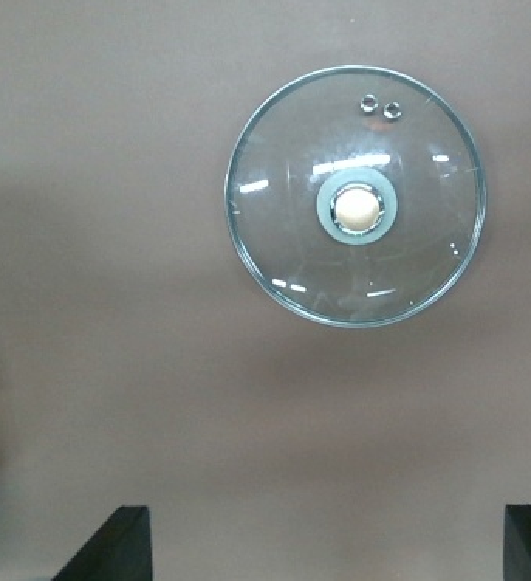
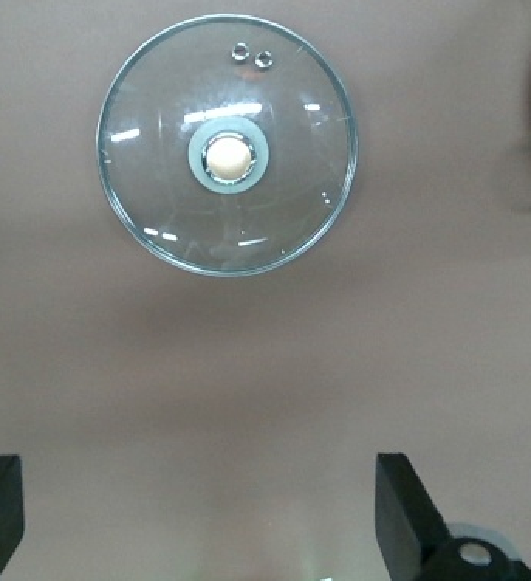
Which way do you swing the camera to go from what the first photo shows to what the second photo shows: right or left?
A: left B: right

B

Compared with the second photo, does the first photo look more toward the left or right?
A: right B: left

B

